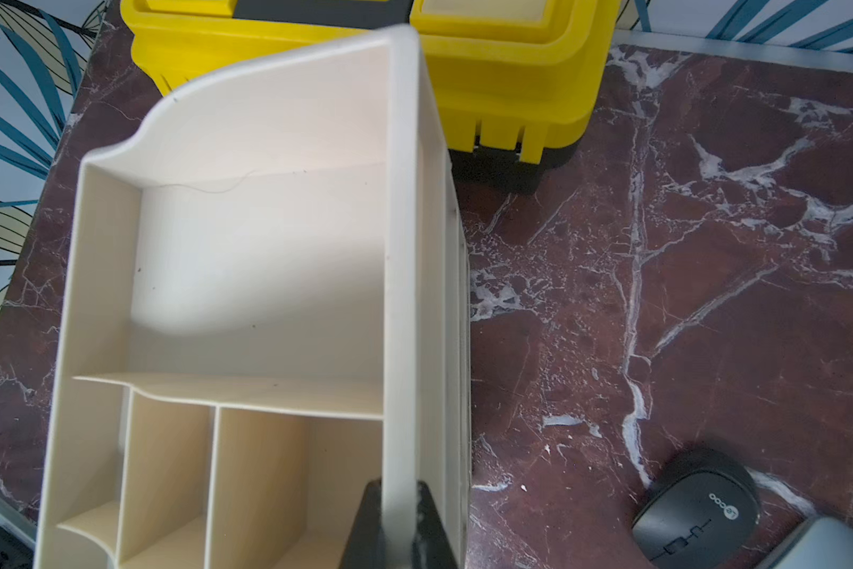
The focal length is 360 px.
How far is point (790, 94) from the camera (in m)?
0.313
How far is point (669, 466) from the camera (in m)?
0.302
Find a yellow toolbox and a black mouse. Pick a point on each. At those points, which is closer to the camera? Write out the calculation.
Yellow toolbox: at (514, 38), depth ~ 19.8 cm
Black mouse: at (695, 520), depth ~ 27.5 cm
Depths: 19.8 < 27.5
Closer: yellow toolbox
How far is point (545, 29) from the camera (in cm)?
19.1
